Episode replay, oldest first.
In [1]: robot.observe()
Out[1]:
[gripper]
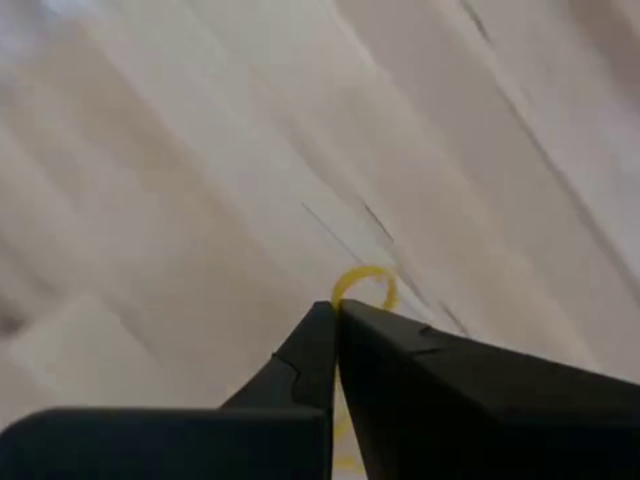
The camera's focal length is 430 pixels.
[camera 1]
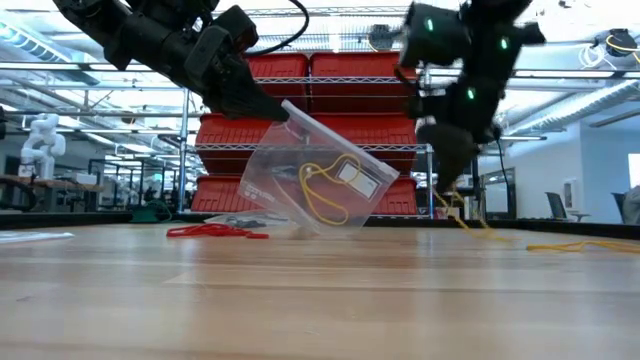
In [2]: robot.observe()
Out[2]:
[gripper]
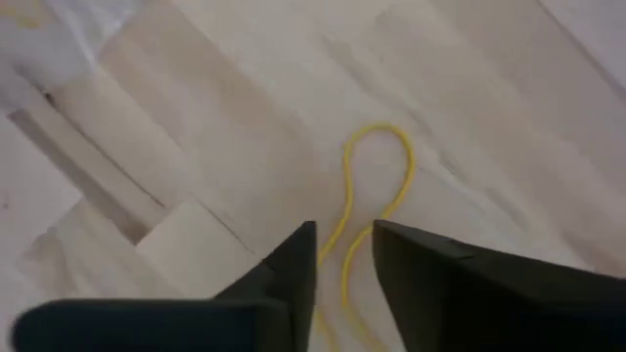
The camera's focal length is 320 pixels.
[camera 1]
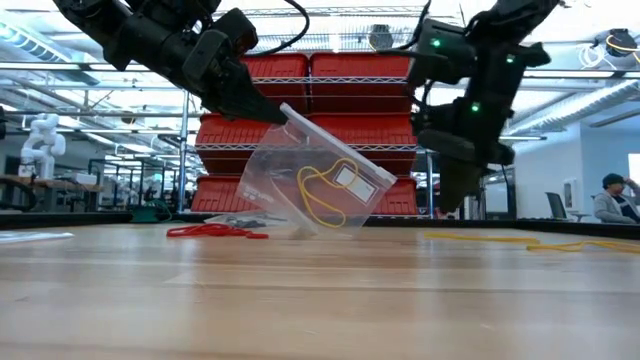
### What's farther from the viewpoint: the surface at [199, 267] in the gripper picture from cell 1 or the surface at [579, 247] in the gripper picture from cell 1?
surface at [579, 247] in the gripper picture from cell 1

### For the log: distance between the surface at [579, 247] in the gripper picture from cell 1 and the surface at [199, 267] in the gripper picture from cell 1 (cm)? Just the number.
17.1

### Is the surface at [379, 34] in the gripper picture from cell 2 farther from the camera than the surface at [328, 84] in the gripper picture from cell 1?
No.

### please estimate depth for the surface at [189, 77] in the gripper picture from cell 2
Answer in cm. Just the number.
14.4

